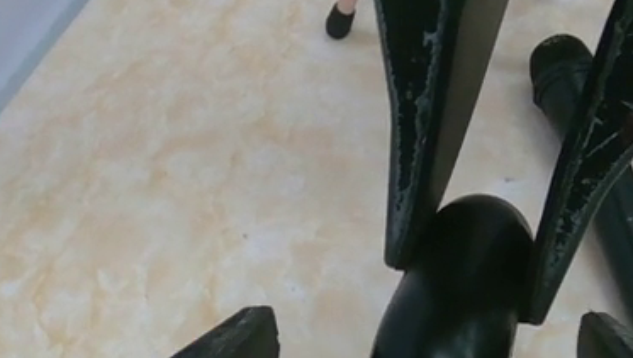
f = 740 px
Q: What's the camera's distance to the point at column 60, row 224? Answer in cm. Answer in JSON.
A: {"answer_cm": 54.6}
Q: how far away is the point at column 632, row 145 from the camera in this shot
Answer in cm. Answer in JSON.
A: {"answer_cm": 10.9}
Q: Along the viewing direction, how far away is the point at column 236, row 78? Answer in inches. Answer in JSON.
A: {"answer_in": 23.2}
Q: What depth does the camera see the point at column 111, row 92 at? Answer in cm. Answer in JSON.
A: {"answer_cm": 61.0}
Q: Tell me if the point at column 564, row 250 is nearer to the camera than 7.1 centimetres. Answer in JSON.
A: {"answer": false}
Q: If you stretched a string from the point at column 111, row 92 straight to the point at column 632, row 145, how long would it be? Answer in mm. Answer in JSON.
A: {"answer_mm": 546}
